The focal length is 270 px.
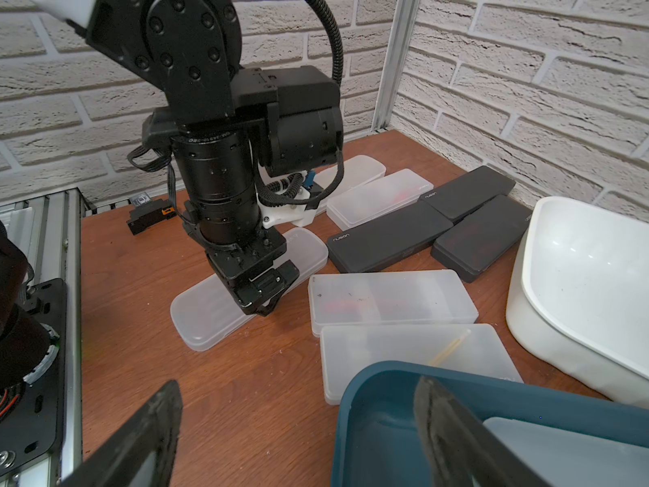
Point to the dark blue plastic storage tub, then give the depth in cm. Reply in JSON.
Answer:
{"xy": [371, 430], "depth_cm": 26.0}

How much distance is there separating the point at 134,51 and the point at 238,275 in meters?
0.163

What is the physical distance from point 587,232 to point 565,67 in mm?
249

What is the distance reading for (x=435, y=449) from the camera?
95 mm

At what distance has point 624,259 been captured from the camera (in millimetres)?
409

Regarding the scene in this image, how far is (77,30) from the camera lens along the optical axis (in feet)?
0.377

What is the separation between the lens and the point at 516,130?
1.788 ft

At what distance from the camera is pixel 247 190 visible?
0.709ft

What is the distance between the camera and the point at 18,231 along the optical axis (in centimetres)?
37.3

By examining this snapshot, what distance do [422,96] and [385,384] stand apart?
65.2cm

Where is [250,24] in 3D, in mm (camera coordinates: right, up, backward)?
(-134, 365, -472)

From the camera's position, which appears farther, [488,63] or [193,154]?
[488,63]

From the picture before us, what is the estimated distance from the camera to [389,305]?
33.6cm

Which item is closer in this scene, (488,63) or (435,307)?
(435,307)

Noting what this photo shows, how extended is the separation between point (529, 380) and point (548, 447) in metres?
0.086

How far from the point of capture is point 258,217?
0.251m

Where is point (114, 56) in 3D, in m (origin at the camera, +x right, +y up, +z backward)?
(-0.106, 0.088, -0.128)
